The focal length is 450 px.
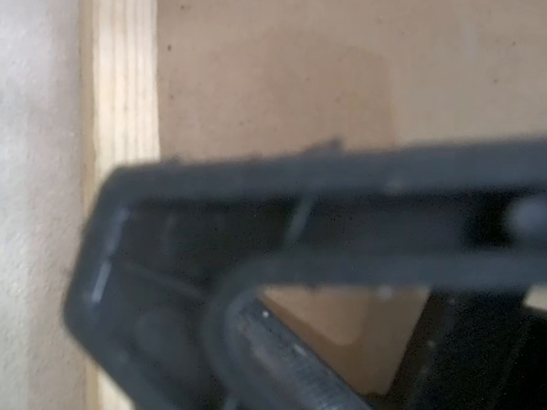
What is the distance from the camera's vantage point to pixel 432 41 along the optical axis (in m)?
0.16

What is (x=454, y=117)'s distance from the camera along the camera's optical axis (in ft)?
0.52

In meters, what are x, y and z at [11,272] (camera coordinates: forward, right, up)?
(0.092, -0.061, -0.014)

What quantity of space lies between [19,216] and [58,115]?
2.5 cm

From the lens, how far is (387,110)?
148 millimetres

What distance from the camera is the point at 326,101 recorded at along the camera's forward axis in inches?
5.44

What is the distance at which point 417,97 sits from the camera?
153 millimetres

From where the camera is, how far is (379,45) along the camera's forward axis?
0.15m

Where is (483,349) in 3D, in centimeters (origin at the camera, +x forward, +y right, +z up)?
(10.9, 4.1, -2.9)

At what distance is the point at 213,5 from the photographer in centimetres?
12.6

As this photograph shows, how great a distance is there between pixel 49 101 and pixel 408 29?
4.18 inches

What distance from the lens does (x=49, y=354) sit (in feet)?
0.31

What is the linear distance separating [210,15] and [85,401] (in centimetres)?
9.9

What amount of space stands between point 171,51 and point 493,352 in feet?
0.32

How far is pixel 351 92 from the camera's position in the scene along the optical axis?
143mm

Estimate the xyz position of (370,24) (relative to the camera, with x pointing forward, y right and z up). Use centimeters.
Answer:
(14.9, 2.4, 4.7)
